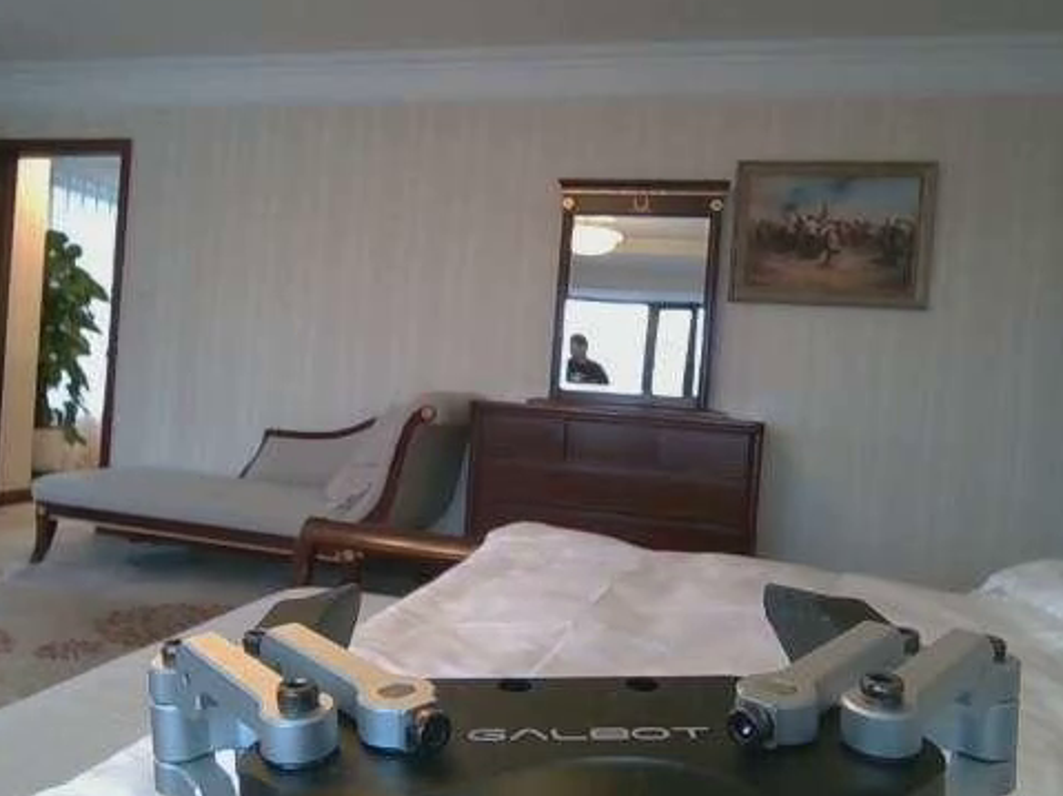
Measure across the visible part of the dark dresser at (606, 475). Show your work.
True size ~ 111.1 cm
Edges: (471, 467), (757, 484)
Size in pixels = sqrt((757 - 471)**2 + (484 - 467)**2) = 287 px
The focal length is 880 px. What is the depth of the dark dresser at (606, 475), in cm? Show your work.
Distance = focal length * true size / size in pixels = 880 * 111.1 / 287 = 340.7 cm
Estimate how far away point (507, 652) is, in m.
1.043
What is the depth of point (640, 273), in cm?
379.6
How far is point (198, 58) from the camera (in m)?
4.340
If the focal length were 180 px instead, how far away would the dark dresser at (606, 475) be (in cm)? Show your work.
Distance = focal length * true size / size in pixels = 180 * 111.1 / 287 = 69.7 cm
